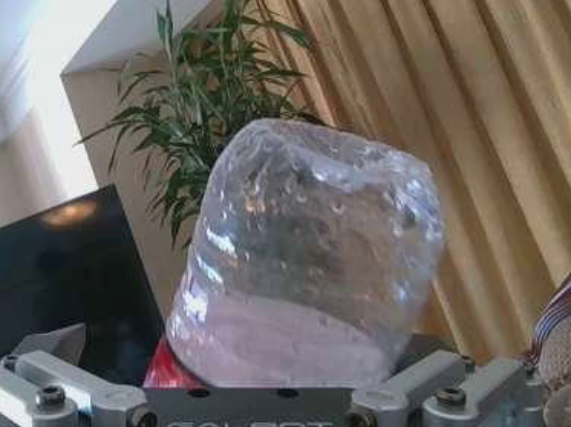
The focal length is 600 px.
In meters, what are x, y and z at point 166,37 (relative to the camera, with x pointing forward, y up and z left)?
(2.058, 0.621, 0.420)

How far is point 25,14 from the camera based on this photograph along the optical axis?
251.6 centimetres

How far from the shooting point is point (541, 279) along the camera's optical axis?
2.282m

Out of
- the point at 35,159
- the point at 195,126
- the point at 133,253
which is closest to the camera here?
the point at 195,126

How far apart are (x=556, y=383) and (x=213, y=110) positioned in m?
1.293

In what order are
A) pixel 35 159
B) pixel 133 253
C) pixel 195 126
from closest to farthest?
pixel 195 126 < pixel 133 253 < pixel 35 159

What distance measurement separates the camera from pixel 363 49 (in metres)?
2.514

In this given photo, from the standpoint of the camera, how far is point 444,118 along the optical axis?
2.357 m

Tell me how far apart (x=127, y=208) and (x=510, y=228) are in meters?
1.619

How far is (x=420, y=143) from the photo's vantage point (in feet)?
8.003

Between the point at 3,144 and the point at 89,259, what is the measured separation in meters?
1.363

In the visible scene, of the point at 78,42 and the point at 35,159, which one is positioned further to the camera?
the point at 35,159

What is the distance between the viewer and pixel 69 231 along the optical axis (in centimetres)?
240.8

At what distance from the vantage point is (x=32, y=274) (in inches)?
93.06

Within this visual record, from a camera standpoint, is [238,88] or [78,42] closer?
[238,88]

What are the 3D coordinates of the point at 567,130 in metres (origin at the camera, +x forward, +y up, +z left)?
(2.087, 0.272, -0.909)

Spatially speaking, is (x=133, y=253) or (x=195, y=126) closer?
(x=195, y=126)

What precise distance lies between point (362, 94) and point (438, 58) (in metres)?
0.360

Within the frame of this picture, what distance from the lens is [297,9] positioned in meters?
2.683

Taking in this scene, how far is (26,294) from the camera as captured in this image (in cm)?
235.0

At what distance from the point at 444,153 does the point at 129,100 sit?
1.476 m

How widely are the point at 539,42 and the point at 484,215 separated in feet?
2.105

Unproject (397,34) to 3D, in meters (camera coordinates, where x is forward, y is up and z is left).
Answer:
(2.404, 0.702, -0.430)
